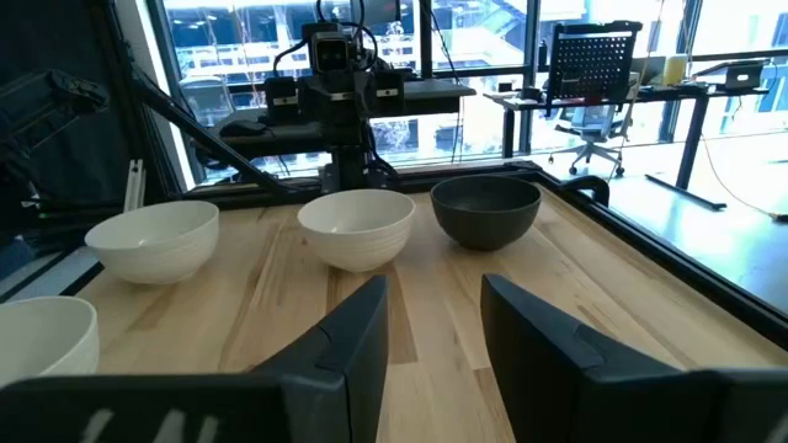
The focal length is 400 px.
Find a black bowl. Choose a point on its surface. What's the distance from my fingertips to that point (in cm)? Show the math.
Where the fingertips would meet: pixel (440, 290), depth: about 10.9 cm
Black bowl: pixel (496, 219), depth: about 49.6 cm
Forward = object depth - fingertip depth = 49.6 - 10.9 = 38.7 cm
Right of the fingertips: about 10.7 cm
Down from the fingertips: about -2.1 cm
Distance = sqrt(forward^2 + right^2 + down^2) = sqrt(38.7^2 + 10.7^2 + (-2.1)^2) = 40.2 cm
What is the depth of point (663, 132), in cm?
375.1
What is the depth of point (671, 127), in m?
3.738
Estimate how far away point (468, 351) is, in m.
0.377
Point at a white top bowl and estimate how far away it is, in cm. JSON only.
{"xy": [47, 324], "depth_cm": 35.1}
